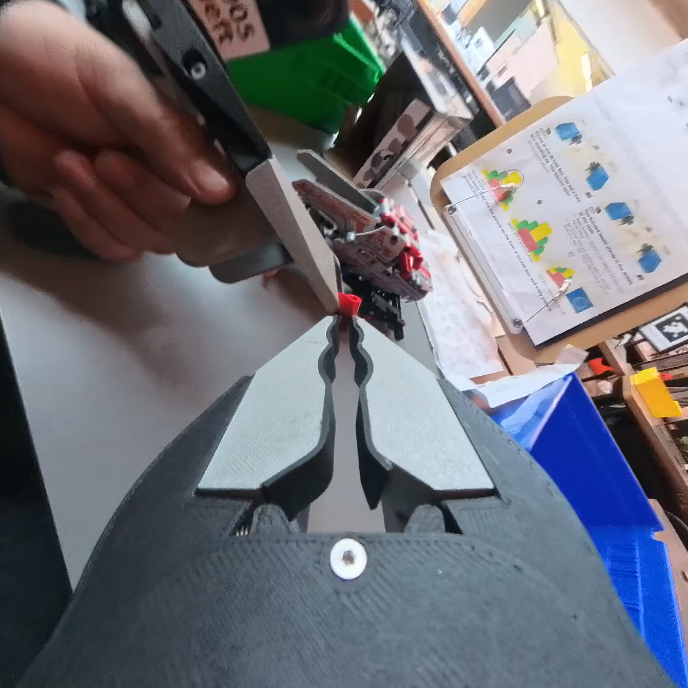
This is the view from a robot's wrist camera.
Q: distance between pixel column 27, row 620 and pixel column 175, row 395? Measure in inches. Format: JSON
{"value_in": 3.9}
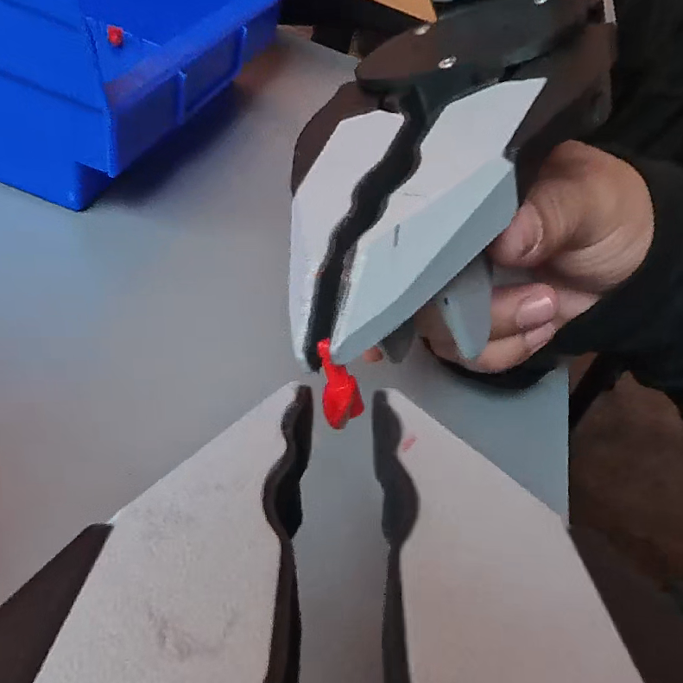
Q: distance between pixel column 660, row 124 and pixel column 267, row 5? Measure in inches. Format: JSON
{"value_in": 30.6}
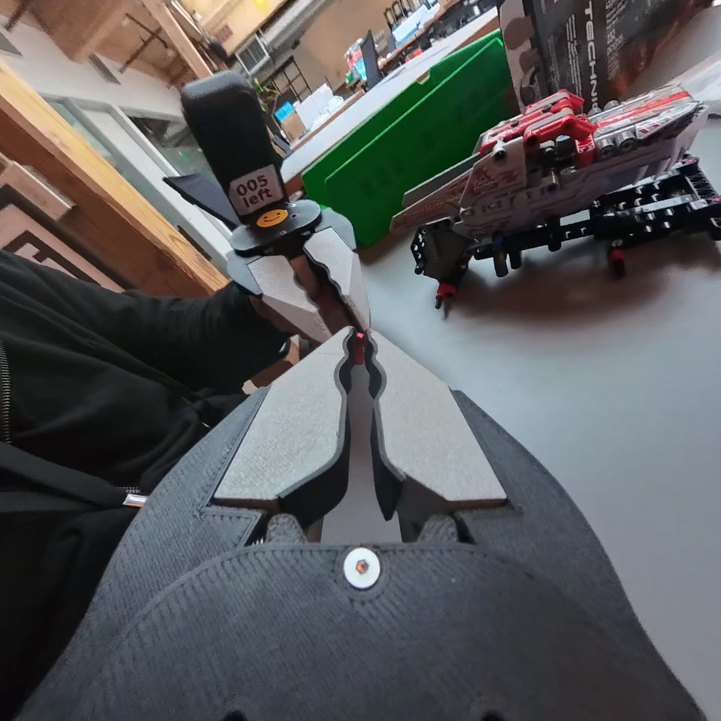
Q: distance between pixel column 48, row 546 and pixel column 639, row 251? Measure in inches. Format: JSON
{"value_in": 17.3}
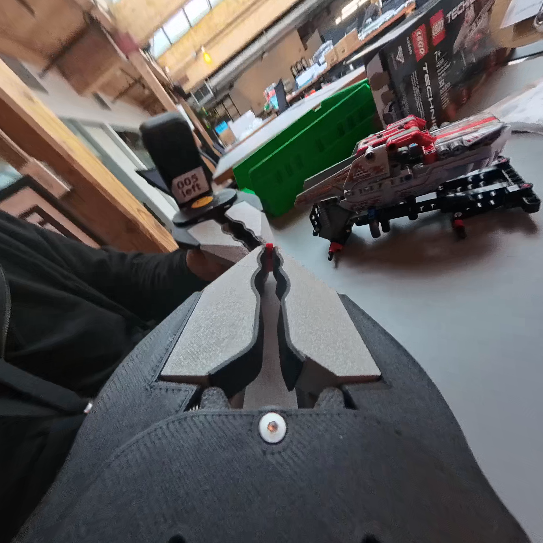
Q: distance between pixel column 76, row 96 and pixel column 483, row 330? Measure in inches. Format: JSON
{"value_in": 234.9}
